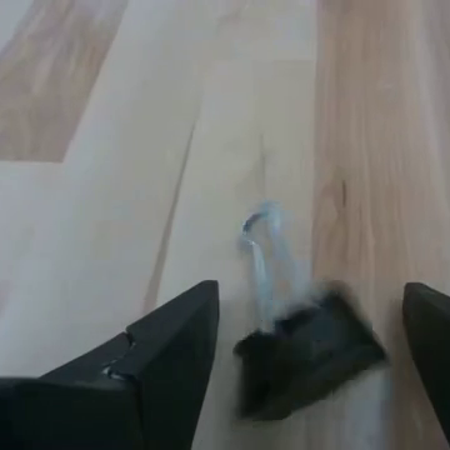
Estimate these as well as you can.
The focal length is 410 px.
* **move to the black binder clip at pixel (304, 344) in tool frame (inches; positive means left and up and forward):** (+0.1, -0.2, -0.6)
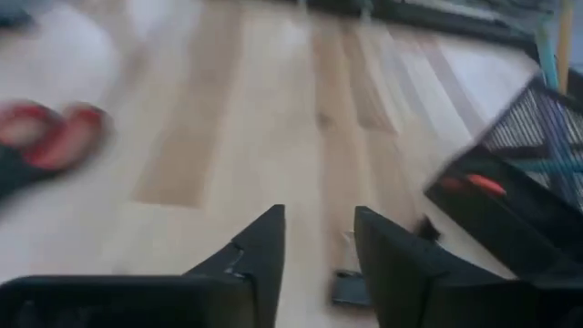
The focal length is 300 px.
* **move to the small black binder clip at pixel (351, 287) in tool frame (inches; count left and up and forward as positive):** (-1.0, -3.0, +1.8)
